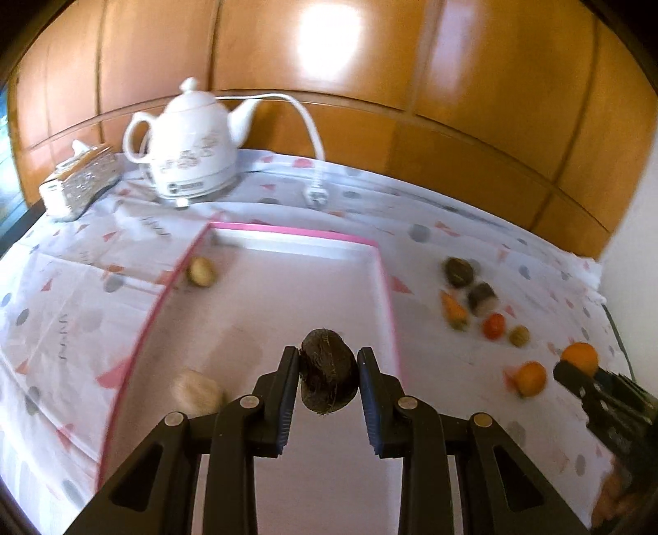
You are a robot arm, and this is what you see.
Q: How far from the camera would you say the small tan ball near (519, 336) is (cm)?
A: 23.2
Q: Now find how far the cloth near (432, 371) is from the white kettle near (193, 144). I need it in cm.
A: 38.7
Q: what depth is the red tomato near (492, 325) at
I need it in cm.
A: 23.3
Q: Depth reading at the cloth near (432, 371) (cm)?
A: 19.9
